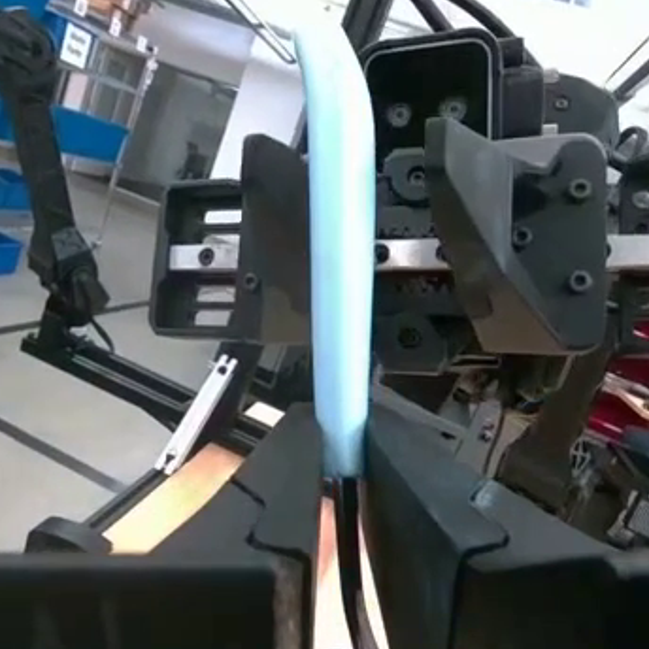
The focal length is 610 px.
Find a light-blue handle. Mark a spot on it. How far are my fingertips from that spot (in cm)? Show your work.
Where the fingertips would meet: at (333, 425), depth ~ 10.9 cm
Light-blue handle: at (336, 89), depth ~ 9.4 cm
Forward = object depth - fingertip depth = 9.4 - 10.9 = -1.5 cm
Right of the fingertips ~ -0.1 cm
Down from the fingertips ~ -5.4 cm
Distance = sqrt(forward**2 + right**2 + down**2) = sqrt((-1.5)**2 + (-0.1)**2 + (-5.4)**2) = 5.6 cm
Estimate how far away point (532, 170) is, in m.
0.160
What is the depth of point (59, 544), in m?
0.469
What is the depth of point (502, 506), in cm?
6.8
